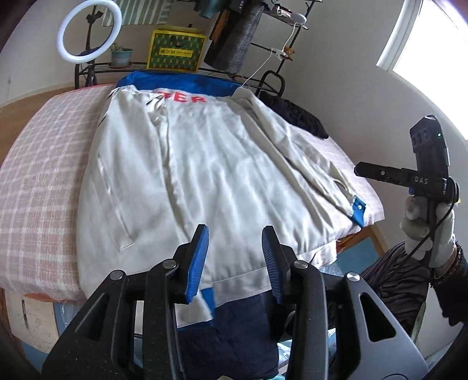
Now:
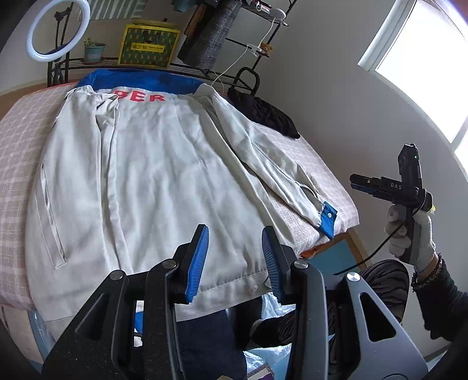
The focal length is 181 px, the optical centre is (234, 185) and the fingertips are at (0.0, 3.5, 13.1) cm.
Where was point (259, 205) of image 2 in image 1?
[303, 195]
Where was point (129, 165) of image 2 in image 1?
[188, 157]
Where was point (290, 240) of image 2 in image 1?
[331, 226]
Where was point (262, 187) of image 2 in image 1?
[303, 180]
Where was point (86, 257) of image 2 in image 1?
[158, 236]
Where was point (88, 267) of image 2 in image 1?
[161, 245]
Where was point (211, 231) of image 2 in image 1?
[266, 217]
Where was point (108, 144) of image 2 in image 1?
[164, 138]
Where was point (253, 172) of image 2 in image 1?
[294, 166]
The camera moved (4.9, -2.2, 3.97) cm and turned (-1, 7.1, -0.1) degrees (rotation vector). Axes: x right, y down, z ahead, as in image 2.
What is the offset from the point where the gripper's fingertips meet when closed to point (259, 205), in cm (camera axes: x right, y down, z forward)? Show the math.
In image 1: (303, 195)
Lens distortion: too large to triangulate
Depth by eye: about 31.2 cm
Right of the camera: about 4.3 cm
Down from the camera: about 3.6 cm
Offset = (right, down, depth) - fingertips = (4.3, 3.6, 31.2) - (0.0, 3.5, 13.1) = (4.3, 0.1, 18.1) cm
Between the fingers? no
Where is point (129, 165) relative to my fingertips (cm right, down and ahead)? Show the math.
In image 1: (188, 157)
Lens distortion: too large to triangulate
Depth by eye: about 25.6 cm
Right of the camera: about -16.8 cm
Down from the camera: about -3.1 cm
Offset = (right, down, depth) - fingertips = (-16.8, -3.1, 25.6) - (0.0, 3.5, 13.1) = (-16.8, -6.6, 12.5) cm
Between the fingers? no
